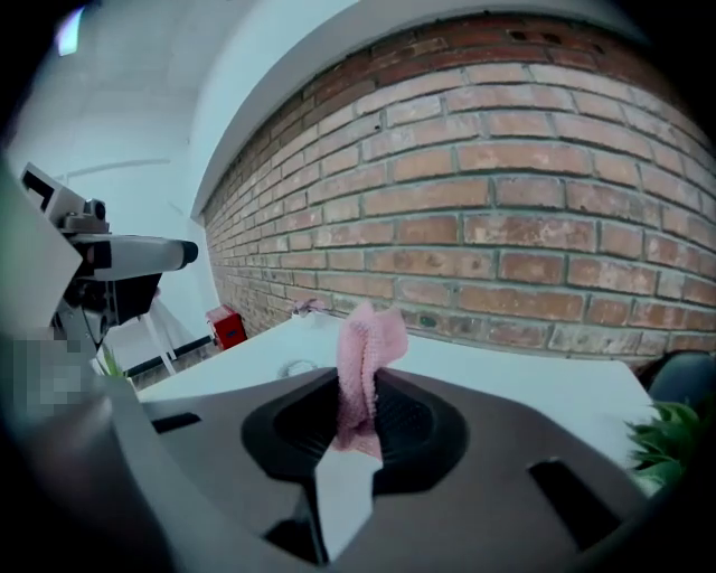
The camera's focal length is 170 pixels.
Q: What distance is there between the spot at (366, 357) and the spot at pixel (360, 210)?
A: 31.6 cm
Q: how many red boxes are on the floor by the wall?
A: just one
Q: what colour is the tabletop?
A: the tabletop is white.
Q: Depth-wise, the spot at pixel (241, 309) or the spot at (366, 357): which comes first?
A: The spot at (366, 357)
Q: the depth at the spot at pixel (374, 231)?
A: 33.5 cm
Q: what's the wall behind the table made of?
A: bricks
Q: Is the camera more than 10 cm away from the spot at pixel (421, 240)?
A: Yes
